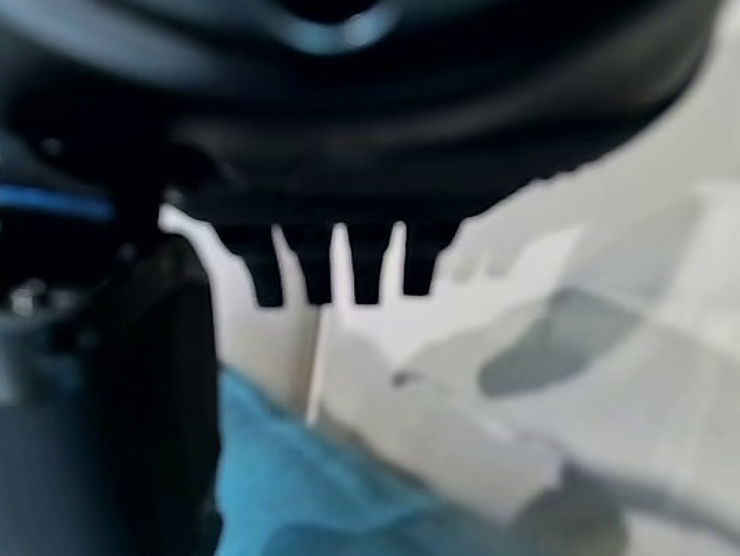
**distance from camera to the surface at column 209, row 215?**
About 8.0 centimetres.

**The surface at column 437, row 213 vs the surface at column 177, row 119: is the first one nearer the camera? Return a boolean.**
False

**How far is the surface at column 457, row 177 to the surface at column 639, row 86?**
About 2.4 centimetres.

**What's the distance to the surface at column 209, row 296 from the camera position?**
About 7.4 centimetres.

